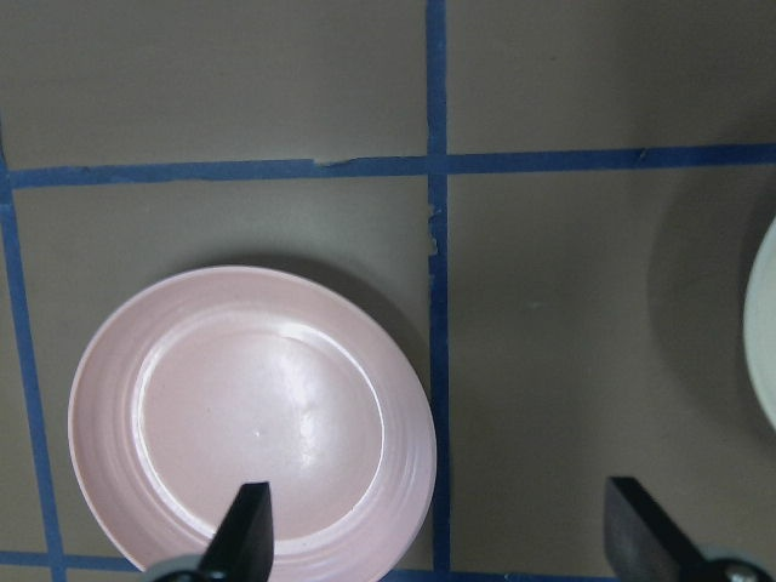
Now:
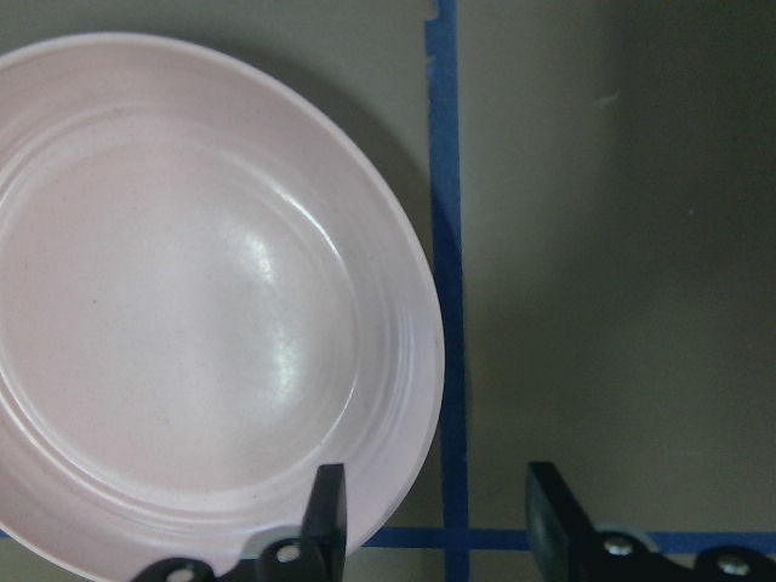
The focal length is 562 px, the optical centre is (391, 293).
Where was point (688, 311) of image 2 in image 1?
[589, 430]
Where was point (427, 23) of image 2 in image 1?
[429, 257]
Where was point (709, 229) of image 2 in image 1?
[600, 381]
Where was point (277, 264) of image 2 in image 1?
[331, 392]
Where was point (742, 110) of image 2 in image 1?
[616, 314]
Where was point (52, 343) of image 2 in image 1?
[177, 436]
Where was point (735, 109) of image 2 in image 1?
[611, 313]
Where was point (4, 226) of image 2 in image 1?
[155, 361]
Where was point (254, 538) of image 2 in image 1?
[303, 574]
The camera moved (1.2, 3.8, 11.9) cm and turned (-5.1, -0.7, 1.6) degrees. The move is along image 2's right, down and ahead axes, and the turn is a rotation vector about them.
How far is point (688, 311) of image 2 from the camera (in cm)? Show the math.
Same point in image 1: (589, 430)
Lens distortion: small
With the camera's turn undone = (589, 430) rotated by (5.1, 0.7, -1.6) degrees = (596, 373)
Parallax in x = 596 - 688 = -92 px
Pixels from centre = 596 - 391 = 205 px
Depth = (focal length × move right - pixels from centre × move ahead) / parallax = (562 × 1.2 - 205 × 11.9) / (-92) = (674.4 - 2439.5) / (-92) = -1765.1 / (-92) = 19.2 cm
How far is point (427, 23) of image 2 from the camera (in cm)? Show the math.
Same point in image 1: (429, 257)
Lens distortion: small
With the camera's turn undone = (429, 257) rotated by (5.1, 0.7, -1.6) degrees = (435, 205)
Parallax in y = 205 - 23 = 182 px
Pixels from centre = 205 - 293 = -88 px
Depth = (focal length × move down - pixels from centre × move ahead) / parallax = (562 × 3.8 - (-88) × 11.9) / 182 = (2135.6 - (-1047.2)) / 182 = 3182.8 / 182 = 17.5 cm
